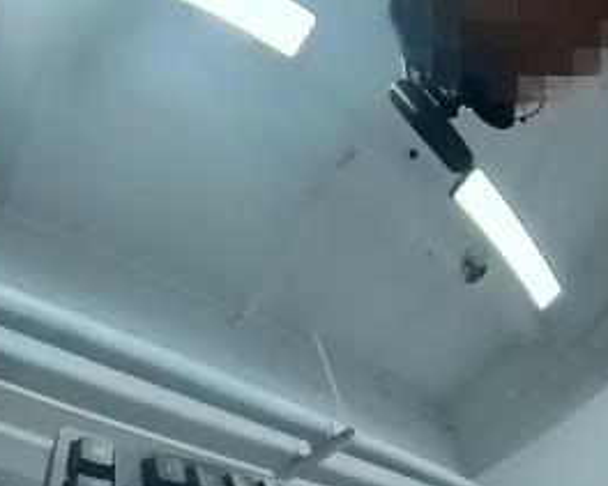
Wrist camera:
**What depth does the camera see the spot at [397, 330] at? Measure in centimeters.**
I'd estimate 278.9 centimeters.

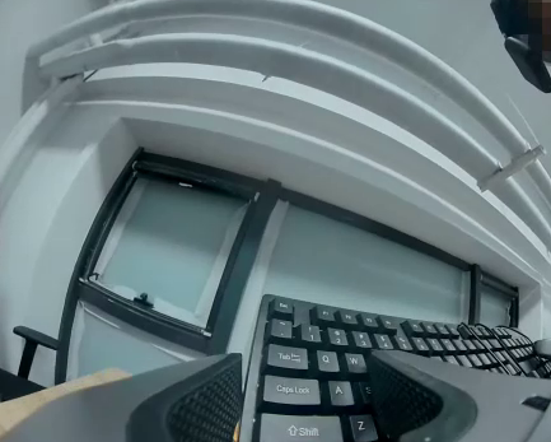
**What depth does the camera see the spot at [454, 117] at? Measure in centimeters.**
I'd estimate 59.6 centimeters.

